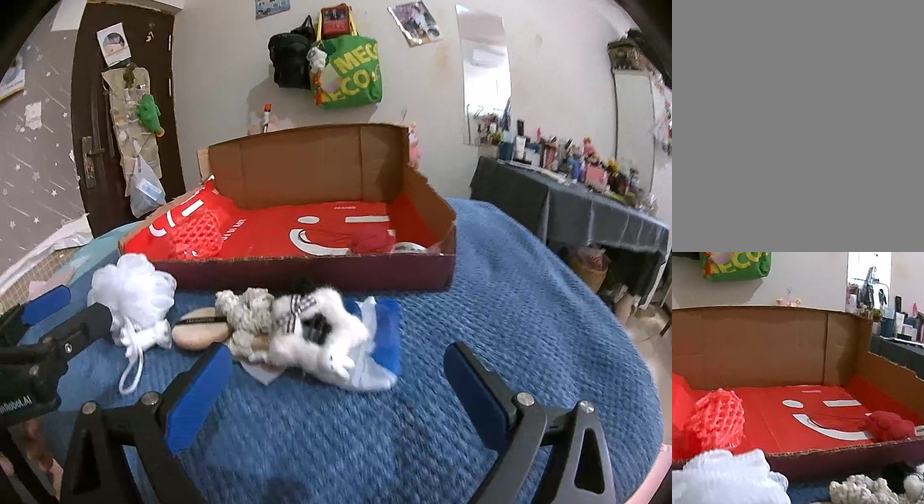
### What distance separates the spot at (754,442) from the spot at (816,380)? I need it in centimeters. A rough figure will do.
24 centimeters.

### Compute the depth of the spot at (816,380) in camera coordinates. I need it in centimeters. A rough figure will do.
49 centimeters.

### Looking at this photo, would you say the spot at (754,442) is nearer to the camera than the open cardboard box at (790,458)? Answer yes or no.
No.

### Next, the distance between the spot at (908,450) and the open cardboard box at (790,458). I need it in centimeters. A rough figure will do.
13 centimeters.

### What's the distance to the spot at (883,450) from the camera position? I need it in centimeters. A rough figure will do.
24 centimeters.

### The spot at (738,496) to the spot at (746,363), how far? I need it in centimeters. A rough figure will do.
34 centimeters.

